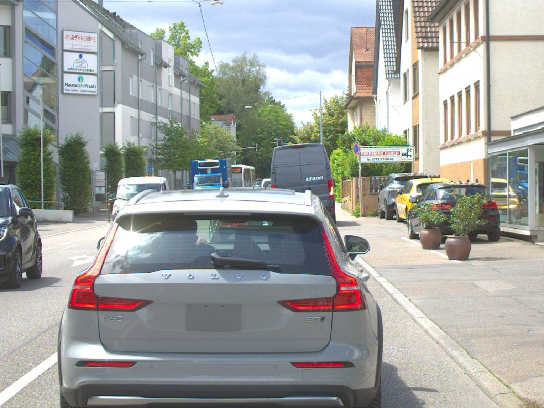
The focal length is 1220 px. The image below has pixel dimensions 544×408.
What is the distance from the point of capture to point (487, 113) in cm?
3877

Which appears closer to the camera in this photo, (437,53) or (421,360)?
(421,360)

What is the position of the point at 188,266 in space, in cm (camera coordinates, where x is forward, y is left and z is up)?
(666, 45, -34)

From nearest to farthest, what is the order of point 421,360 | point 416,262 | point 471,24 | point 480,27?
1. point 421,360
2. point 416,262
3. point 480,27
4. point 471,24

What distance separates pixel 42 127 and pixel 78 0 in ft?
22.0

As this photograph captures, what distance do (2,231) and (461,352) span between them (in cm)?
900

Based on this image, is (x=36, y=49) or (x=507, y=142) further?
(x=36, y=49)

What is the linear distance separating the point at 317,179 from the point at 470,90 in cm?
688

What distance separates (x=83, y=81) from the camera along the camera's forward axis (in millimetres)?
61827

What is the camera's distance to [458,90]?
4515 cm

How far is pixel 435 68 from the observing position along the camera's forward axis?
173 feet

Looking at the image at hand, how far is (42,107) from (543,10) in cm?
3069

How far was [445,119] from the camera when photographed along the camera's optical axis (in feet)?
173

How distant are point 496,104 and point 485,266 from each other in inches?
639

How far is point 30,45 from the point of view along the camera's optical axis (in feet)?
197

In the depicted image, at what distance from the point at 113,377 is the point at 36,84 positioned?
5580cm

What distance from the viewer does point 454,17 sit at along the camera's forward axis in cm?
4546

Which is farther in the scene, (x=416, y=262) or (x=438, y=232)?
(x=438, y=232)

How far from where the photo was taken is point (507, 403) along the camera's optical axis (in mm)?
8409

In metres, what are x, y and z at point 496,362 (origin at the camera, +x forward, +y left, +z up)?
(10.27, -1.90, -1.33)

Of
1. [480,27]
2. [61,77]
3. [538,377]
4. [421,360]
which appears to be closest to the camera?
[538,377]

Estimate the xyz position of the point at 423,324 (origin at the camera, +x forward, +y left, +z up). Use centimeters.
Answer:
(1339, -167, -131)

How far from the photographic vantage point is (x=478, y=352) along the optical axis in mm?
10889
